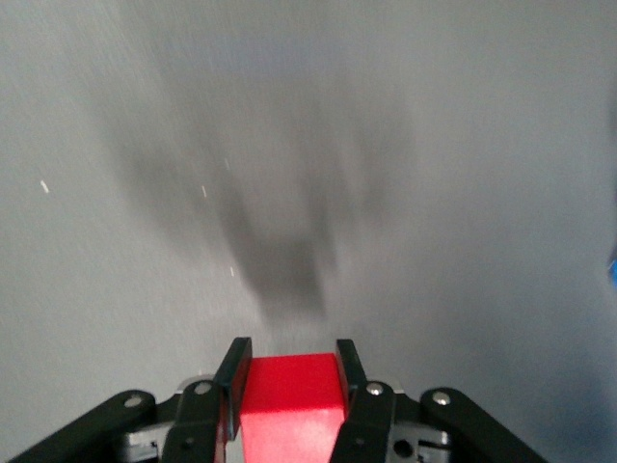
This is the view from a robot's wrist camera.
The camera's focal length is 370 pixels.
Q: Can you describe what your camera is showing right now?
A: A red block sits between the black jaws of a gripper, above a plain grey surface with soft, blurry shadows on it.
Q: What distance is the red cube at (x=291, y=395) from the camera at in inches? Answer in JSON.
A: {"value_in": 5.1}
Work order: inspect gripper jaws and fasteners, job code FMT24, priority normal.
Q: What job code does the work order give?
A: The job code is FMT24.
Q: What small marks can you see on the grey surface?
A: There are a few tiny, pale flecks scattered on its left side.
Q: Is the distance from the camera to the spot at (x=175, y=385) smaller than the distance from the camera to the spot at (x=269, y=39)? Answer in JSON.
A: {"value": false}
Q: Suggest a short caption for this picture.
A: Gripper holding a red block
Q: Compute the depth of the spot at (x=255, y=366) in camera coordinates. [inches] Answer in JSON.
A: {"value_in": 5.7}
